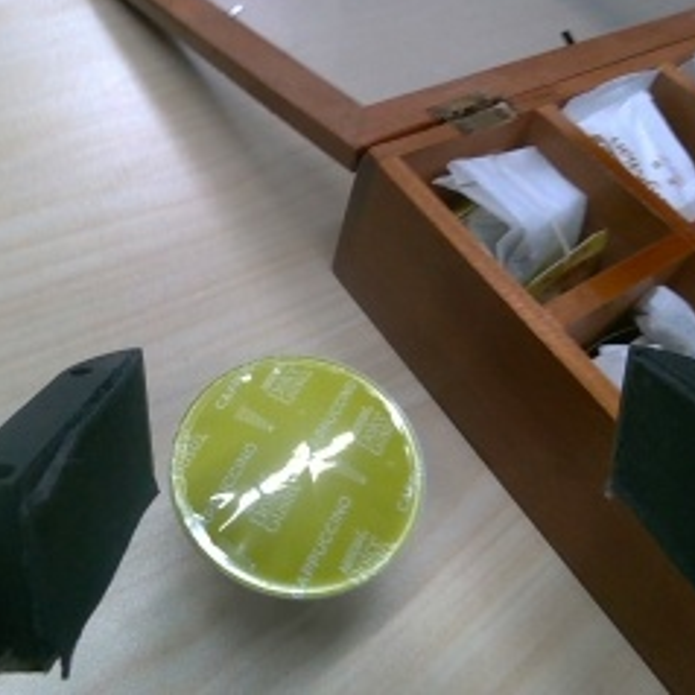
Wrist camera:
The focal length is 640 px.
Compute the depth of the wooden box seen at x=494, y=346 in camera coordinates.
~0.156 m
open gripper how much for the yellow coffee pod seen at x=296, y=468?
~0.052 m
